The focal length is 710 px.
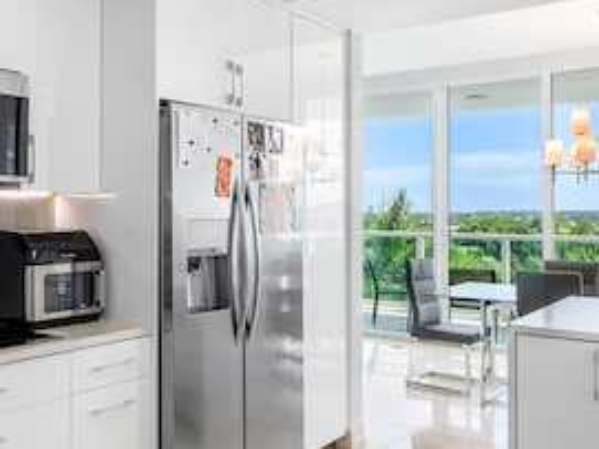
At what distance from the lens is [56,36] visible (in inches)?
107

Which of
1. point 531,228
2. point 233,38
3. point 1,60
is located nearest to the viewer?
point 1,60

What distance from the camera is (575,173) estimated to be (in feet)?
21.0

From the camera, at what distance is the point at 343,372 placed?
13.1 ft

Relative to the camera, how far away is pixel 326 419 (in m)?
3.81

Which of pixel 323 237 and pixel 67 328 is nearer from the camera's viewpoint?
pixel 67 328

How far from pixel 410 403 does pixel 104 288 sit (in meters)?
2.80

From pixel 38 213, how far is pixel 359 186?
5.96ft

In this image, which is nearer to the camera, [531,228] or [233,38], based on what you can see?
[233,38]

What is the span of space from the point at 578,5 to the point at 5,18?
3684 mm

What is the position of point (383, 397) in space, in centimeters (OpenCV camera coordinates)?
(59, 124, 520)

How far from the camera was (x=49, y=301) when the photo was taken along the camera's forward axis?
8.77 feet

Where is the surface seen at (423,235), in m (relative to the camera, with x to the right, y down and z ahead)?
(1.23, 0.11, 7.28)

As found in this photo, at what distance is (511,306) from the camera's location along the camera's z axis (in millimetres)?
5315

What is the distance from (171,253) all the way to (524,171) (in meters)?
4.77

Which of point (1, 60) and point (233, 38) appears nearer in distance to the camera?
point (1, 60)

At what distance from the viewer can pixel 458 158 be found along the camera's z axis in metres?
7.07

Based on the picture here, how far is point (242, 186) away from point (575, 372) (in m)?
1.51

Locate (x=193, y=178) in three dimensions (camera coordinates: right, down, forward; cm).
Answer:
(-44, -19, 286)

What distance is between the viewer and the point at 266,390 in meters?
3.24

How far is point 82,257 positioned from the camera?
9.19 ft

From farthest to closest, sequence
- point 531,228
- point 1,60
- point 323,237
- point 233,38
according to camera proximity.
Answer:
1. point 531,228
2. point 323,237
3. point 233,38
4. point 1,60

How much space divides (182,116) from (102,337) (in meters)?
0.91
